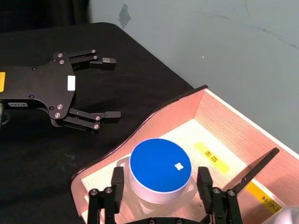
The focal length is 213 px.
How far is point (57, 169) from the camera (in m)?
0.309
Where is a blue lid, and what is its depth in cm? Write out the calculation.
Pixel: (159, 164)
Edges: (134, 150), (187, 180)
Span in pixels = sqrt((187 - 134)^2 + (180 - 150)^2) = 61 px
True span ≈ 4.5 cm
Distance from the camera = focal length * true span / span in pixels = 213 * 4.5 / 61 = 15.7 cm
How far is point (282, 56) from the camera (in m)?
0.338
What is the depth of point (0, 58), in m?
0.489
